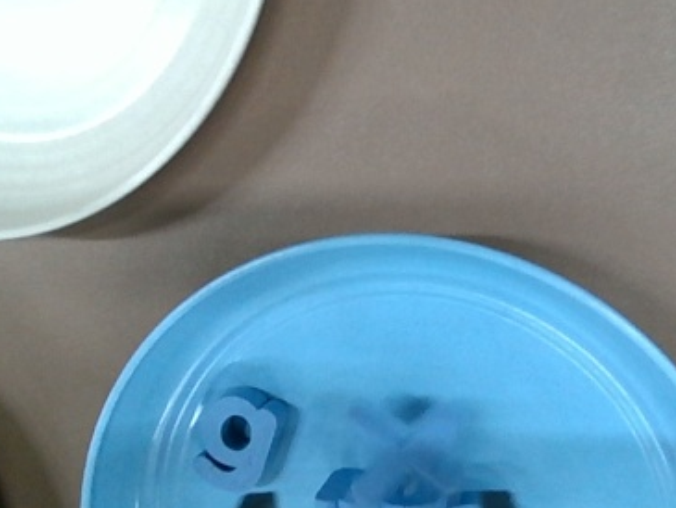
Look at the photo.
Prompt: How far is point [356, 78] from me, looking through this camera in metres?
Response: Approximately 0.21 m.

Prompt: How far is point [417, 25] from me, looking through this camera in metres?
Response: Approximately 0.20 m.

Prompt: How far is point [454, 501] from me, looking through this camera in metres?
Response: Approximately 0.21 m.

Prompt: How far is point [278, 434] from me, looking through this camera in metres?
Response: Approximately 0.22 m.

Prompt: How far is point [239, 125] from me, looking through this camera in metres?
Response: Approximately 0.22 m.

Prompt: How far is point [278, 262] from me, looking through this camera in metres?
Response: Approximately 0.20 m.

